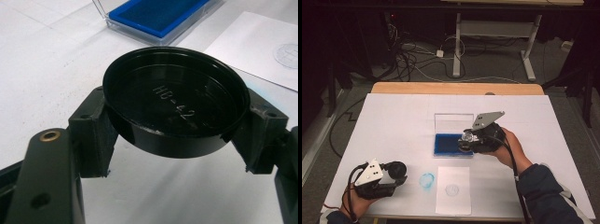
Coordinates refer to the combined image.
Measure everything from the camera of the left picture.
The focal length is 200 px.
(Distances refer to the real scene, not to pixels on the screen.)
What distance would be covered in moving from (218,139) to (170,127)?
21 millimetres

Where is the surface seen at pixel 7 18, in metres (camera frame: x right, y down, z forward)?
(-0.201, -0.133, 0.298)

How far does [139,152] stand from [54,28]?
217 mm

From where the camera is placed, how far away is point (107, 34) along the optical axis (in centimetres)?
24.6

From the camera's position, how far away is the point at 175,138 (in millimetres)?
66

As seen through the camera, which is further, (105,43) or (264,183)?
(105,43)

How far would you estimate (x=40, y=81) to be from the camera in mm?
206

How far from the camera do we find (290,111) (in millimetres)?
154

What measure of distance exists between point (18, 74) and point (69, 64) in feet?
0.174

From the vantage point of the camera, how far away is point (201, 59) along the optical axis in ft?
0.345

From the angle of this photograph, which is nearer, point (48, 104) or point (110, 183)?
point (110, 183)

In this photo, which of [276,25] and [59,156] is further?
[276,25]

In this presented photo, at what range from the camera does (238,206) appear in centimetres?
11.8

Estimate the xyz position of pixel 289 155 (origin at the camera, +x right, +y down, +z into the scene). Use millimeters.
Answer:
(48, 15, 66)

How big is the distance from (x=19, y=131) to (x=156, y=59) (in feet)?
0.433

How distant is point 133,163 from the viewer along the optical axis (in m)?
0.143

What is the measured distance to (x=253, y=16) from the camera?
240mm

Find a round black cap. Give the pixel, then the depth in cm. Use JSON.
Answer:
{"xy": [176, 99], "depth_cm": 9.8}
